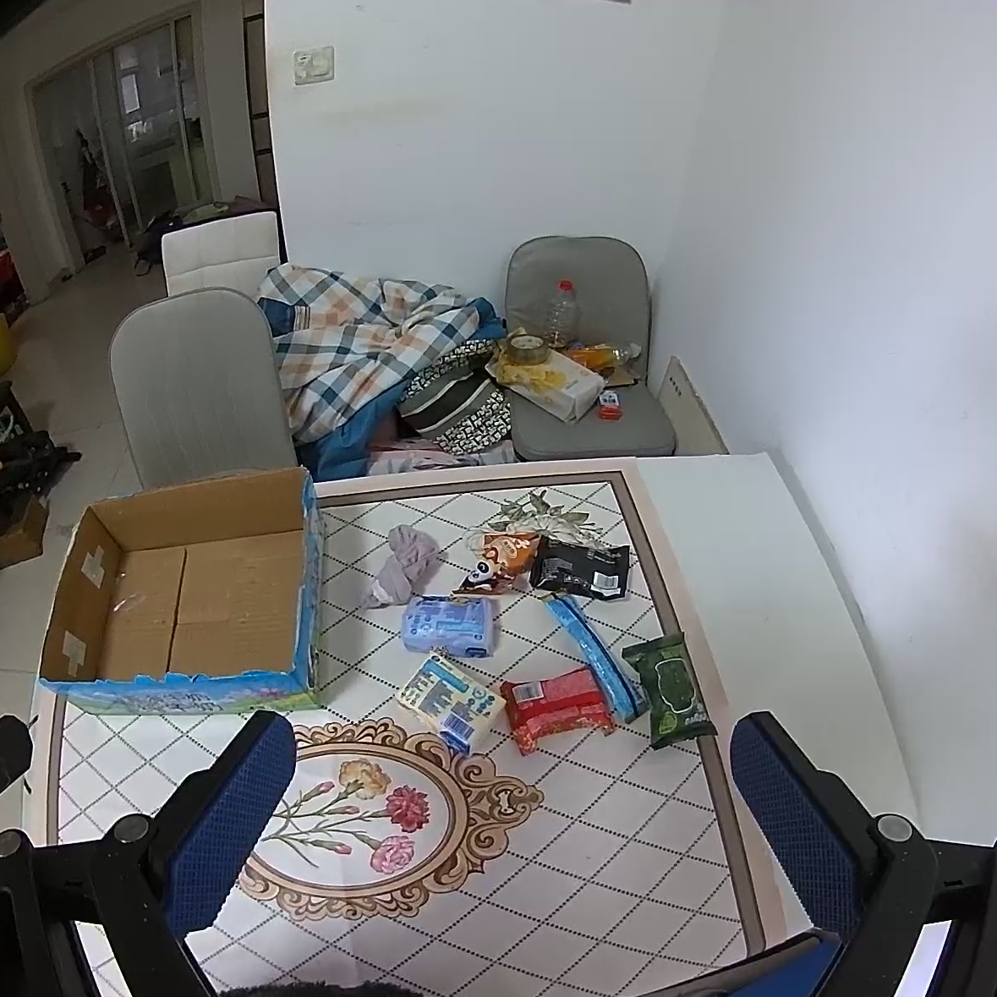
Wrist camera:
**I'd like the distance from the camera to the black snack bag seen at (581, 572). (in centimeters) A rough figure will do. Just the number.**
61

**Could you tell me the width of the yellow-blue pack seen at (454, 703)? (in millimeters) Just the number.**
61

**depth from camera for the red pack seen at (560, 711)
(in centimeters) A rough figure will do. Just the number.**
51

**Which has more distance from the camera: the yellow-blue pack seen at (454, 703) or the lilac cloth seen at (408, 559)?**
lilac cloth

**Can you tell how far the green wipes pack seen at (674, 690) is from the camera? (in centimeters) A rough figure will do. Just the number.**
52

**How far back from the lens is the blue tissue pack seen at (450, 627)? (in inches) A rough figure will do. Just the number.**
21

